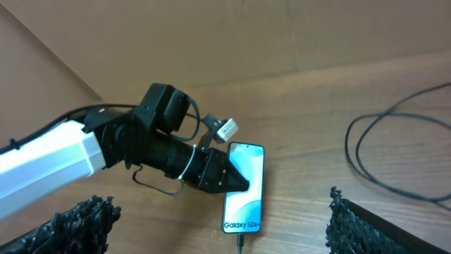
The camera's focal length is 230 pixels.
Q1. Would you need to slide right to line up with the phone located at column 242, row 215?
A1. Yes.

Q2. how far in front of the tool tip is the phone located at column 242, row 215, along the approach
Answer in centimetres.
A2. 23.2 centimetres.

